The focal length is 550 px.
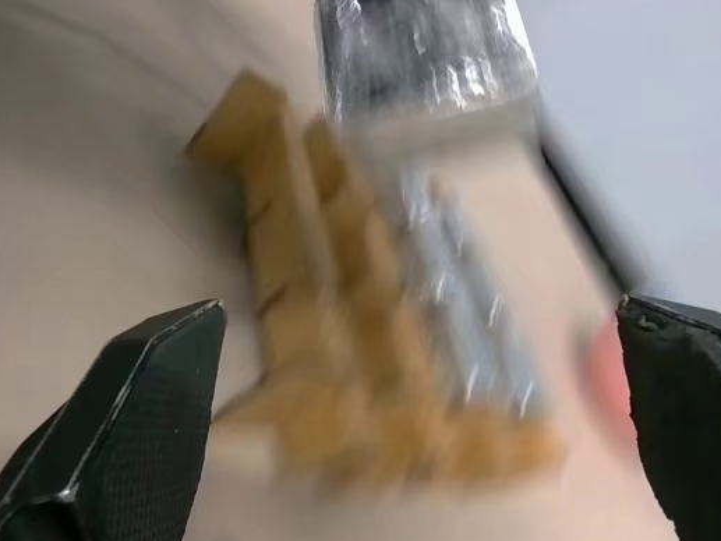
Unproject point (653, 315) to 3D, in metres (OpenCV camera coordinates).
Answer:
(0.047, 0.007, 0.087)

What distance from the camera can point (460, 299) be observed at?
0.252 m

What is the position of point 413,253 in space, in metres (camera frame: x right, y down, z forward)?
(0.025, -0.008, 0.263)

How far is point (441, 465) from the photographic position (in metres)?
0.208

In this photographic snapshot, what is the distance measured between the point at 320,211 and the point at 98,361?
16.9 cm

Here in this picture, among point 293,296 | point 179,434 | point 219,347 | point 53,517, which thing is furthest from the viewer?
point 293,296

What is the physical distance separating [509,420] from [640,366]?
156mm

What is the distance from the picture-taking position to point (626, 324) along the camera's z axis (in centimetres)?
9.5

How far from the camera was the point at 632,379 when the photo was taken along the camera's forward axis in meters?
0.093

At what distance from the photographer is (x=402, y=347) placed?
0.220m

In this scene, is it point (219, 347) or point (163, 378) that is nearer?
point (163, 378)

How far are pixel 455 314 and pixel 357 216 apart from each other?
6.2 cm

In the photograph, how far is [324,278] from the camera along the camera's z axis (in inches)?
8.17

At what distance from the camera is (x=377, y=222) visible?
0.259 metres

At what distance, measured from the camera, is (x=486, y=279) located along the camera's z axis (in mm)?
292

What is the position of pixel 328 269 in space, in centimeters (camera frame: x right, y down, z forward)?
(-1.2, 0.0, 21.2)

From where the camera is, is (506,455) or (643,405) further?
(506,455)

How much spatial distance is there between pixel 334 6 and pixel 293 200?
0.267 ft

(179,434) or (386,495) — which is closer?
(179,434)

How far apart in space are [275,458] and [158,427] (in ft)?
0.404

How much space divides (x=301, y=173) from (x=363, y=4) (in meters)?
0.085

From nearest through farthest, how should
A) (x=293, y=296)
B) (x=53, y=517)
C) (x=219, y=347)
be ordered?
(x=53, y=517), (x=219, y=347), (x=293, y=296)

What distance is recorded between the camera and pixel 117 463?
6.2 centimetres
